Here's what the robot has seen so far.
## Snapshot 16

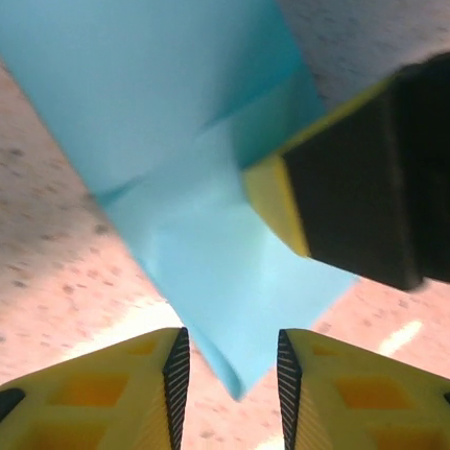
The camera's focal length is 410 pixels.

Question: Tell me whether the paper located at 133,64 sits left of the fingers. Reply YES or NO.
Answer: YES

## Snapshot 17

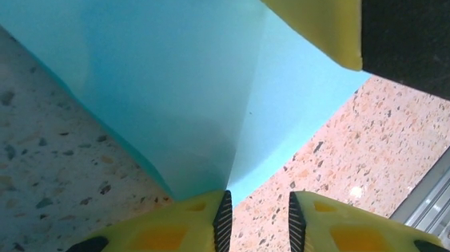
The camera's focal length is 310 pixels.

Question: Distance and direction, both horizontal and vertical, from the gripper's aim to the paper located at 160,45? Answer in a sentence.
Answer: The move is 2.4 cm left and 4.9 cm up.

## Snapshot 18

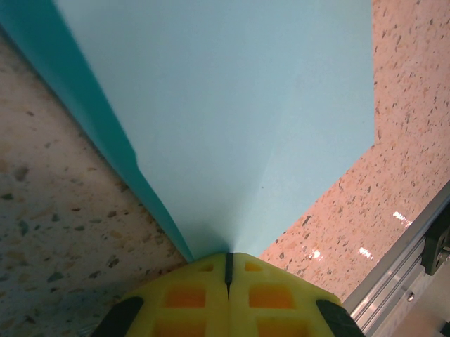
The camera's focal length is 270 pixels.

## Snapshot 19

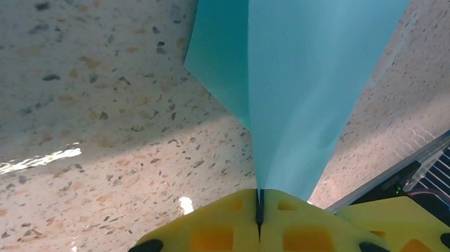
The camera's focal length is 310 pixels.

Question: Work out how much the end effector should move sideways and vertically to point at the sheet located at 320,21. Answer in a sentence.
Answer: Shift it 1.8 cm right and 4.8 cm up.

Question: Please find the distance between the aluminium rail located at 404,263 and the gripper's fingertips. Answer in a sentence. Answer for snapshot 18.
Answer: It's 21.3 cm.

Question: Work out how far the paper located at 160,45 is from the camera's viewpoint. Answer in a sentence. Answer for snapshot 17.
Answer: It's about 7.4 cm away.

